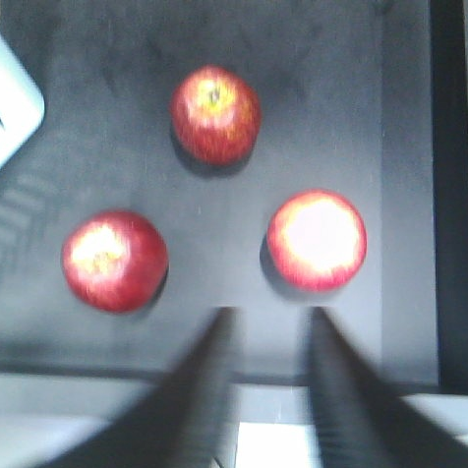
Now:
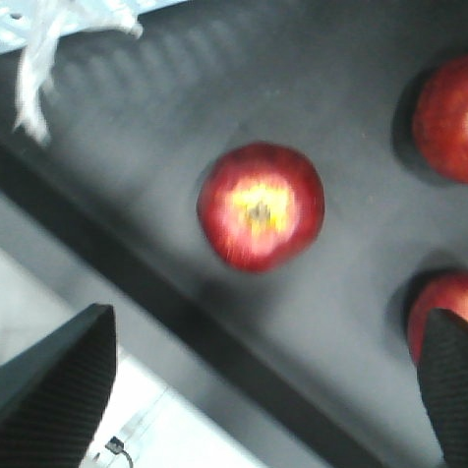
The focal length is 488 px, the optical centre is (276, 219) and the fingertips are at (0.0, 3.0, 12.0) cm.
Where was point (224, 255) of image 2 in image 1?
[98, 300]
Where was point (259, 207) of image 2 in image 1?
[98, 252]
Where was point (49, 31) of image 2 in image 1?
out of view
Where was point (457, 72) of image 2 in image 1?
[173, 98]
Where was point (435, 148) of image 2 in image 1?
[196, 148]
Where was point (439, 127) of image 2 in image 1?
[186, 133]
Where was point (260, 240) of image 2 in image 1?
[111, 271]
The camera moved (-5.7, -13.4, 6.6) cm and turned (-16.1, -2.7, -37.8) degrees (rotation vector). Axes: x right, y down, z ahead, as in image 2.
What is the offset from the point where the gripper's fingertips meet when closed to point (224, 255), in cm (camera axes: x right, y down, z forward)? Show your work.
In image 1: (98, 300)
Lens distortion: small
Corrected for the turn = (98, 300) rotated by (16.1, 2.7, 37.8) degrees = (150, 51)
Parallax in y = 51 - 255 = -204 px
Pixels from centre = 51 - 219 = -168 px
Depth = (focal length * move down - pixels from centre * move ahead) / parallax = (488 * (-13.4) - (-168) * 6.6) / (-204) = (-6539.2 - (-1108.8)) / (-204) = -5430.4 / (-204) = 26.6 cm
Right of the camera = (x - centre x) * depth / focal length = (224 - 276) * 26.6 / 488 = -2.8 cm
Down from the camera = (y - centre y) * depth / focal length = (255 - 219) * 26.6 / 488 = 2.0 cm
From the fingertips = (right, down, depth) - fingertips = (-2.8, 2.0, 26.6) - (0.0, 3.0, 12.0) = (-2.8, -1.0, 14.6) cm
Between the fingers? no
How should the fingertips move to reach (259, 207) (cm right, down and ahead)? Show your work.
In image 1: (98, 252)
Lens distortion: small
Corrected for the turn = (98, 252) rotated by (16.1, 2.7, 37.8) degrees = (176, 9)
Parallax in y = 9 - 207 = -198 px
Pixels from centre = 9 - 219 = -210 px
Depth = (focal length * move down - pixels from centre * move ahead) / parallax = (488 * (-13.4) - (-210) * 6.6) / (-198) = (-6539.2 - (-1386)) / (-198) = -5153.2 / (-198) = 26.0 cm
Right of the camera = (x - centre x) * depth / focal length = (259 - 276) * 26.0 / 488 = -0.9 cm
Down from the camera = (y - centre y) * depth / focal length = (207 - 219) * 26.0 / 488 = -0.6 cm
From the fingertips = (right, down, depth) - fingertips = (-0.9, -0.6, 26.0) - (0.0, 3.0, 12.0) = (-0.9, -3.6, 14.0) cm
Between the fingers? no
